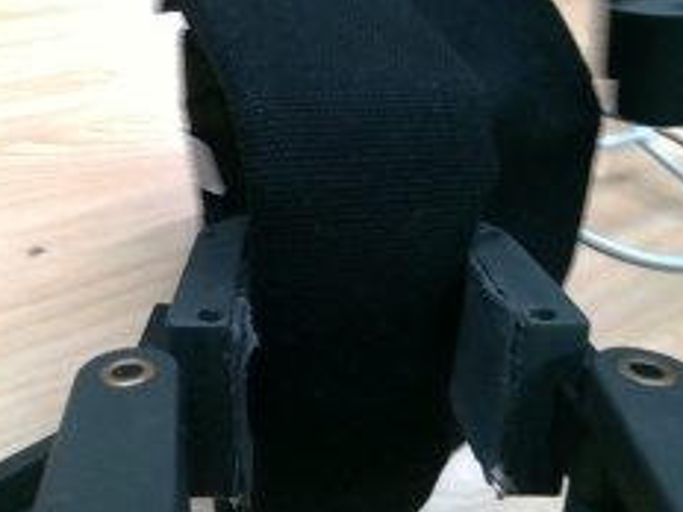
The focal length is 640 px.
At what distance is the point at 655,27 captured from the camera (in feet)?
0.384

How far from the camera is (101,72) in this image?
14.24 inches

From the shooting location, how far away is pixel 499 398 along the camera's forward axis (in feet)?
0.276

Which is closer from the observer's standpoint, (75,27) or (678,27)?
(678,27)

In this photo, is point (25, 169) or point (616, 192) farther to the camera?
point (616, 192)

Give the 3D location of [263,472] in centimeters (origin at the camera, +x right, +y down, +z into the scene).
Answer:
(-1.3, 3.6, 10.8)

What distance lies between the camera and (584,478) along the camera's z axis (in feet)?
0.249

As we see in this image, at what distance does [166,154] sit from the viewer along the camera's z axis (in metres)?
0.320

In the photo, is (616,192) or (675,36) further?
(616,192)

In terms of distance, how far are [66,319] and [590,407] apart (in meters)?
0.217

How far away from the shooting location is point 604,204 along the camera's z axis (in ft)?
1.142

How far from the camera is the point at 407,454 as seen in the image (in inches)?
4.69

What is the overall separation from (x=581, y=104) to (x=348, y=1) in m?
0.057

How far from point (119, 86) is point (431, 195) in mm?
311

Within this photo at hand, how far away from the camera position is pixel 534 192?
14.0 centimetres

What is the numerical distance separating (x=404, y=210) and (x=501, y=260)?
0.66 inches

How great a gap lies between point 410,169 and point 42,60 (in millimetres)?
346

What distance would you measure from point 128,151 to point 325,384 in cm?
25.4

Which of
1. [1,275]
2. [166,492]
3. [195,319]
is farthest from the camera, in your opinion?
[1,275]

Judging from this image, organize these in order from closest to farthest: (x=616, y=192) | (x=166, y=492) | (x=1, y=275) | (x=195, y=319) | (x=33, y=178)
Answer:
(x=166, y=492) → (x=195, y=319) → (x=1, y=275) → (x=33, y=178) → (x=616, y=192)

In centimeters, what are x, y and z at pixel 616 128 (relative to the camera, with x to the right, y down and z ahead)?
(16.5, -7.8, 40.0)

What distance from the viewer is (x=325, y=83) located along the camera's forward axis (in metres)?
0.087

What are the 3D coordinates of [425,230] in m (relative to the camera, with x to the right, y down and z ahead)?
(0.012, -0.004, 0.092)
